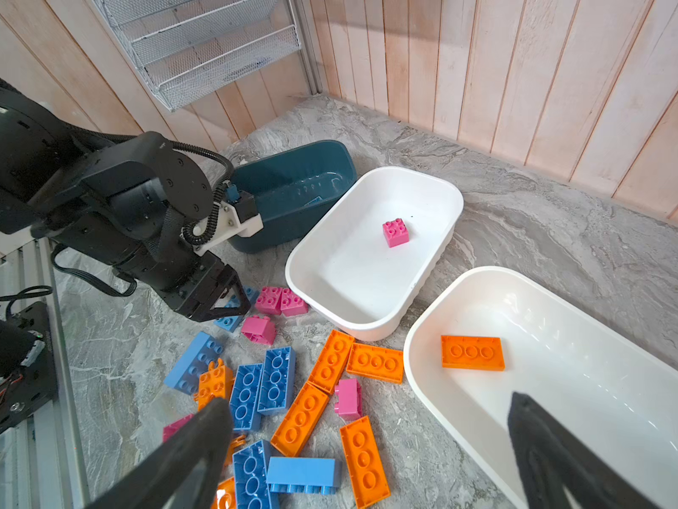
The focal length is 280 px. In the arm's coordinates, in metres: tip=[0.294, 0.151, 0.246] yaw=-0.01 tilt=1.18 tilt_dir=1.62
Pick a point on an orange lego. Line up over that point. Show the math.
Orange lego: at (368, 478)
Going straight down, the gripper lands at: (401, 474)
Gap right in the image ≈ -0.031 m
Gap up in the image ≈ -0.002 m
Image right, in the arm's axes = (cos(yaw), sin(yaw)) = (cos(-0.01), sin(-0.01)) = (1.000, -0.010)
Image up, in the arm's axes = (-sin(yaw), cos(yaw)) = (0.010, 1.000)
Move = gap right * image right + gap up * image up = -0.031 * (1.000, -0.010) + (-0.002) * (0.010, 1.000) = (-0.031, -0.002) m
New position = tip + move = (0.294, 0.151) + (-0.031, -0.002) = (0.263, 0.149) m
Length of the move = sqrt((-0.031)^2 + (-0.002)^2) = 0.031 m
Lined up to begin with (within 0.02 m)? 0.031 >= 0.02, so no
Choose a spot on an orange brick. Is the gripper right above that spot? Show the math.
Orange brick: at (291, 435)
Going straight down, the gripper lands at: (401, 474)
Gap right in the image ≈ -0.112 m
Gap up in the image ≈ 0.033 m
Image right, in the arm's axes = (cos(yaw), sin(yaw)) = (cos(-0.01), sin(-0.01)) = (1.000, -0.010)
Image up, in the arm's axes = (-sin(yaw), cos(yaw)) = (0.010, 1.000)
Move = gap right * image right + gap up * image up = -0.112 * (1.000, -0.010) + 0.033 * (0.010, 1.000) = (-0.112, 0.034) m
New position = tip + move = (0.294, 0.151) + (-0.112, 0.034) = (0.182, 0.185) m
Length of the move = sqrt((-0.112)^2 + 0.034^2) = 0.117 m
Lined up (within 0.02 m)? 0.117 >= 0.02, so no
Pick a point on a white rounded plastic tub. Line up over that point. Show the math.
White rounded plastic tub: at (667, 435)
Going straight down, the gripper lands at: (401, 474)
Gap right in the image ≈ 0.237 m
Gap up in the image ≈ 0.020 m
Image right, in the arm's axes = (cos(yaw), sin(yaw)) = (cos(-0.01), sin(-0.01)) = (1.000, -0.010)
Image up, in the arm's axes = (-sin(yaw), cos(yaw)) = (0.010, 1.000)
Move = gap right * image right + gap up * image up = 0.237 * (1.000, -0.010) + 0.020 * (0.010, 1.000) = (0.237, 0.018) m
New position = tip + move = (0.294, 0.151) + (0.237, 0.018) = (0.531, 0.169) m
Length of the move = sqrt(0.237^2 + 0.018^2) = 0.238 m
Lined up to begin with (within 0.02 m)? 0.238 >= 0.02, so no
